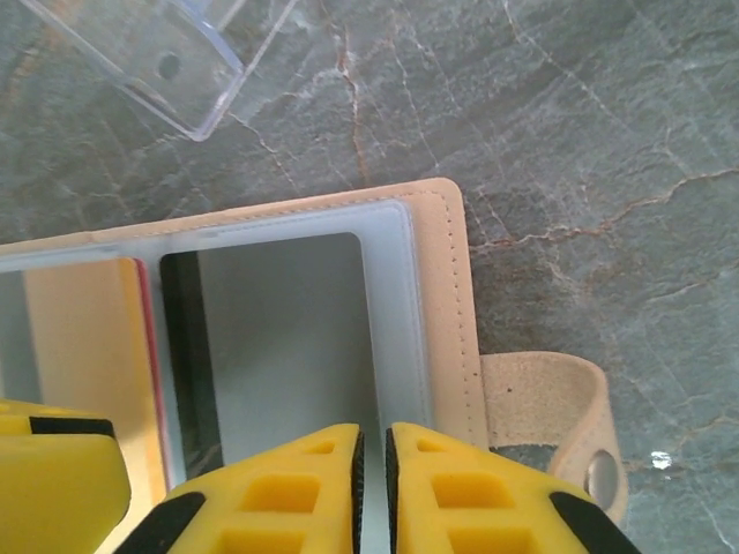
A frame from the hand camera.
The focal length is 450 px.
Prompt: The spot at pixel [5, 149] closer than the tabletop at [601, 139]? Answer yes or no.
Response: no

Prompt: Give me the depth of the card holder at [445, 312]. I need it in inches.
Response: around 4.0 inches

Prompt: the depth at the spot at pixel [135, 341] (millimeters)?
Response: around 116 millimeters

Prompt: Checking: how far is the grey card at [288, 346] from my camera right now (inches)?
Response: around 4.3 inches

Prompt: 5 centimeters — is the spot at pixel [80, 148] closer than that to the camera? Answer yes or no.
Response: no

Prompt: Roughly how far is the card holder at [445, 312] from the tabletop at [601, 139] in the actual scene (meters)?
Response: around 0.050 meters

